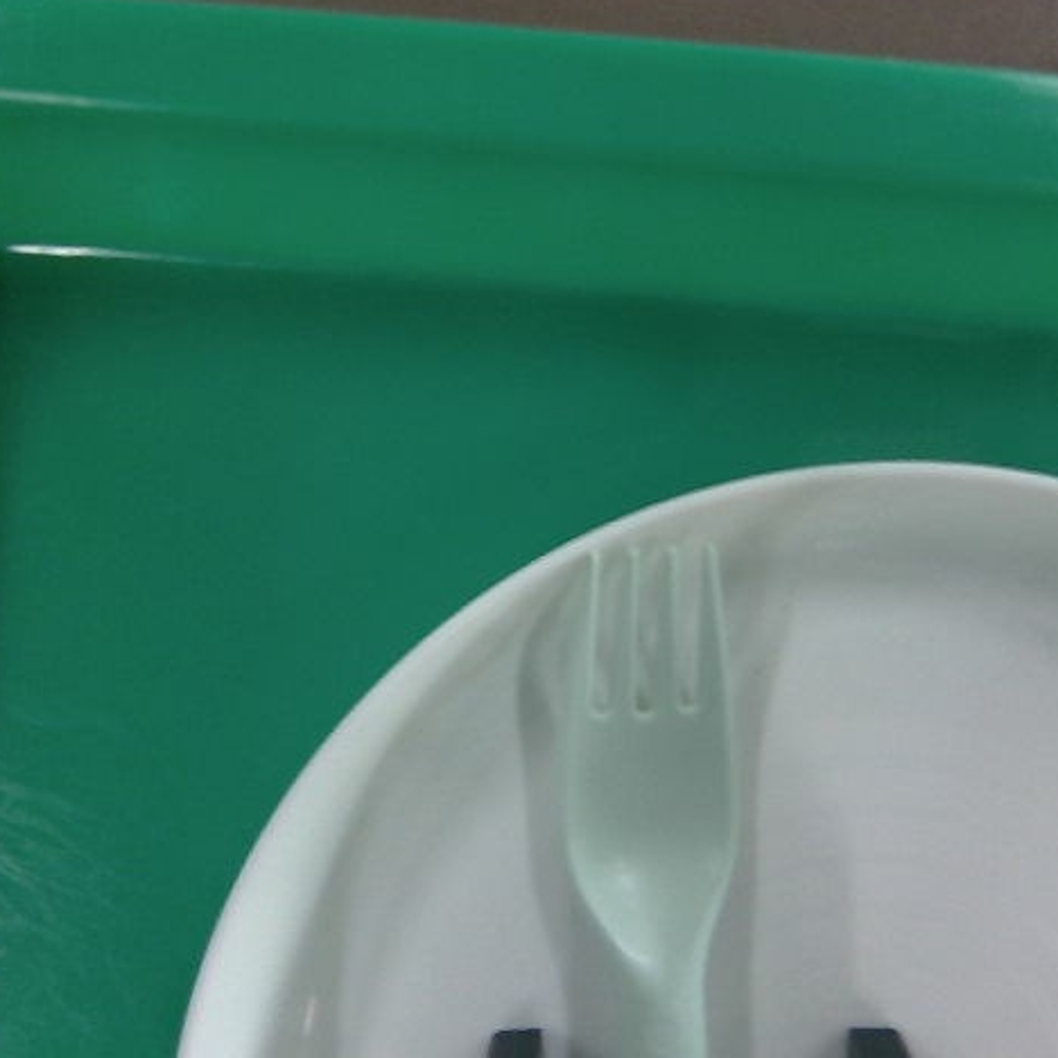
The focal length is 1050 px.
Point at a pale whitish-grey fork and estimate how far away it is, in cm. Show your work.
Pixel: (649, 792)
Opposite edges: (564, 801), (735, 801)
Apparent size = 735 - 564 = 171 px
True size ≈ 2.4 cm
Depth = focal length · true size / apparent size = 1050 · 2.4 / 171 = 14.7 cm
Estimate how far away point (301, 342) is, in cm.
15.4
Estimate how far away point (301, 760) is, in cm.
15.3
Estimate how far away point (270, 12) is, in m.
0.122
